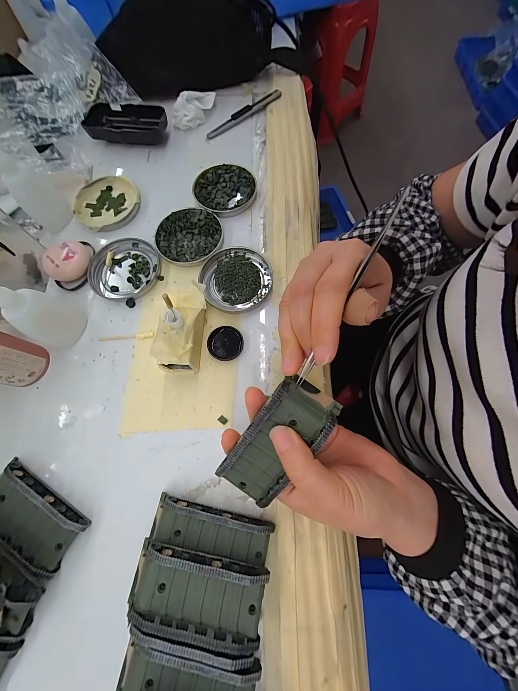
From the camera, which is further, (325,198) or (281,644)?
(325,198)

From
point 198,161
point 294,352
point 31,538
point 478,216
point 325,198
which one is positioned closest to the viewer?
point 294,352

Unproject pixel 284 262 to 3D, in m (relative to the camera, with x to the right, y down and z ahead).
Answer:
(0.029, -0.094, 0.289)

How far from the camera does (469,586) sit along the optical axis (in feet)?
0.581

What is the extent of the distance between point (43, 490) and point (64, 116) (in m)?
0.464

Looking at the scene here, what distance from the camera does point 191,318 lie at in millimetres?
239

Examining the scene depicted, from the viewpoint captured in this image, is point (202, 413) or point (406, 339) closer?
point (202, 413)

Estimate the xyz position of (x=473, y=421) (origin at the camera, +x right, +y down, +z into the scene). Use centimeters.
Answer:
(16.6, 5.9, 19.6)

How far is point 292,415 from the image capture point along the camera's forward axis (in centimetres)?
16.5

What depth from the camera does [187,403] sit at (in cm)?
24.7

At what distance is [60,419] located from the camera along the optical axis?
0.246 meters

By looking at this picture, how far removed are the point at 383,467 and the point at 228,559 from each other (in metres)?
0.137

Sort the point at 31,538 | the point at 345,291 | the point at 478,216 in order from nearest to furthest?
the point at 345,291
the point at 31,538
the point at 478,216

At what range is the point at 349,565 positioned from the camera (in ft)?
0.670

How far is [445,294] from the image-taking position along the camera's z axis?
22.9 cm

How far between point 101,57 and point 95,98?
4.8 cm

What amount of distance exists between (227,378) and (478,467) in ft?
0.694

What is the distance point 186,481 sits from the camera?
0.225 meters

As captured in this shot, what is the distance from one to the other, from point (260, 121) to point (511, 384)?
43.6cm

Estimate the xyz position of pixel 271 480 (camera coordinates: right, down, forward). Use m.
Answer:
(0.009, 0.097, 0.181)

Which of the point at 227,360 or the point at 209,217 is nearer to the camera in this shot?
the point at 227,360

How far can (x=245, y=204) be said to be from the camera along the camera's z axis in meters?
0.311

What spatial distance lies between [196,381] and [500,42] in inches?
106.67
